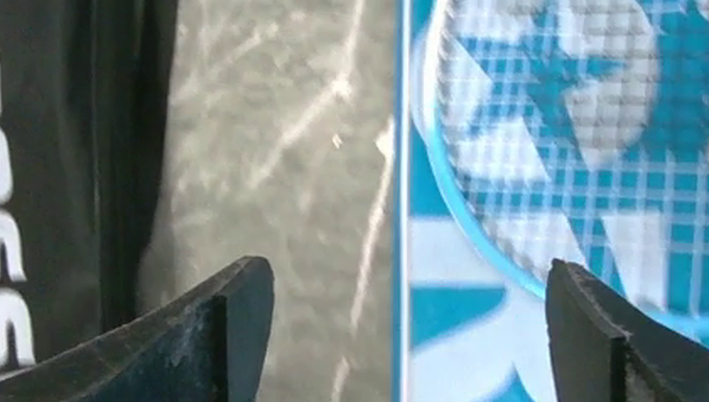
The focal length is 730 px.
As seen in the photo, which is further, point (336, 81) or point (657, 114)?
point (336, 81)

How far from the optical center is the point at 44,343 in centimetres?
36.8

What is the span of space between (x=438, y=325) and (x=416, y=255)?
0.098 feet

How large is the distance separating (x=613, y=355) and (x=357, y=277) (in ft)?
0.790

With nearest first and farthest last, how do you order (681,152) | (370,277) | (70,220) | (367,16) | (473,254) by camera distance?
(681,152) → (473,254) → (370,277) → (367,16) → (70,220)

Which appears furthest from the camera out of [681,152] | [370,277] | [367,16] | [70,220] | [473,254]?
[70,220]

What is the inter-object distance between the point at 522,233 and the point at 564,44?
3.17 inches

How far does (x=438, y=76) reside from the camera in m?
0.313

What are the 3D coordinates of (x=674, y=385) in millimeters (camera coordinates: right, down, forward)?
(35, 20, 76)

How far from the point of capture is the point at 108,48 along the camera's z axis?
39.0 centimetres

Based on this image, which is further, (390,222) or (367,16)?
(367,16)

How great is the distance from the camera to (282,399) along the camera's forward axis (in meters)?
0.331

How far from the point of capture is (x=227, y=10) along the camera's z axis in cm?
38.5

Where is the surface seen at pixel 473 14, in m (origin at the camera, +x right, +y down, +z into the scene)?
(0.052, -0.081, 0.313)

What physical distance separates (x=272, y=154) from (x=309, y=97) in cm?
3.3

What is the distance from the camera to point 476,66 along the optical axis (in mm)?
308

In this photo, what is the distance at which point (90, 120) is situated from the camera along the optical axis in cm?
38.3

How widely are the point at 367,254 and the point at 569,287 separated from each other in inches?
8.29

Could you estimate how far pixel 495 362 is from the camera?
281 mm

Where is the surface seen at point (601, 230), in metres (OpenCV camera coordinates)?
(0.096, 0.011, 0.274)

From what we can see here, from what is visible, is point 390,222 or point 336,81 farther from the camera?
point 336,81

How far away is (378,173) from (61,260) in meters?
0.163

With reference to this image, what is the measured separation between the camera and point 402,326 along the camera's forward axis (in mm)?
299
